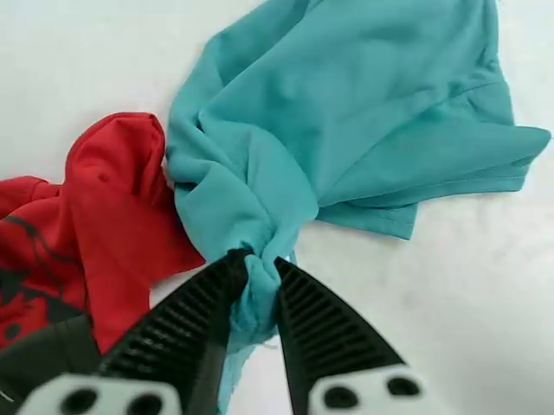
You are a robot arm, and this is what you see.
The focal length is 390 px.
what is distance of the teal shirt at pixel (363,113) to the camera Approximately 23.4cm.
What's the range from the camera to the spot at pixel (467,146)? Approximately 22.8cm.
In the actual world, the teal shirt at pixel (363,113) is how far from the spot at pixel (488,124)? Approximately 7.3cm.
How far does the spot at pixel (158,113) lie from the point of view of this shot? Approximately 26.2cm.
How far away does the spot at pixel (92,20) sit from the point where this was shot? Approximately 26.2cm.
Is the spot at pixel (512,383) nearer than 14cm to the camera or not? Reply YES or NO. NO.
